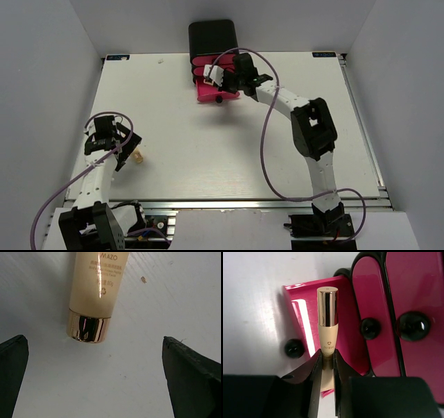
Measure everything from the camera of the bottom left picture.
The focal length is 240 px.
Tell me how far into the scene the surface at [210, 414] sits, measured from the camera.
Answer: 86 mm
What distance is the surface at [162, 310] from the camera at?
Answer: 233 mm
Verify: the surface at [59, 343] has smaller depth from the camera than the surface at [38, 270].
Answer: No
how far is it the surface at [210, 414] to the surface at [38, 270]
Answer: 150 mm
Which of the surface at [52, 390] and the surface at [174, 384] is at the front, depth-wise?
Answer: The surface at [174, 384]
